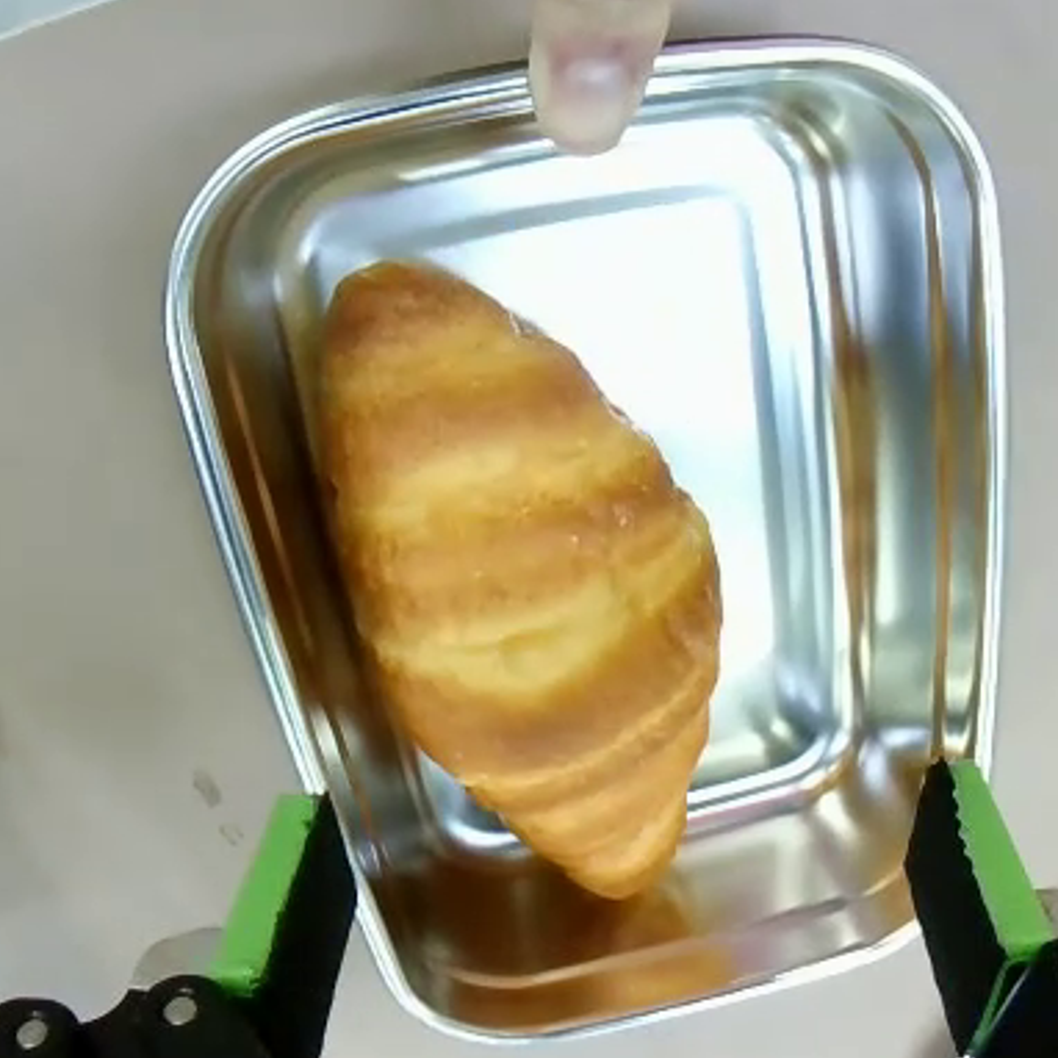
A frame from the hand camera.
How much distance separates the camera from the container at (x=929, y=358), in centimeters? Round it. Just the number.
17
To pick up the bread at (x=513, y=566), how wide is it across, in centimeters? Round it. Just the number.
7
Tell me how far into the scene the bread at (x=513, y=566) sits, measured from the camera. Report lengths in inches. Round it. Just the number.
7
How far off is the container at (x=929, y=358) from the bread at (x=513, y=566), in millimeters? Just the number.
81
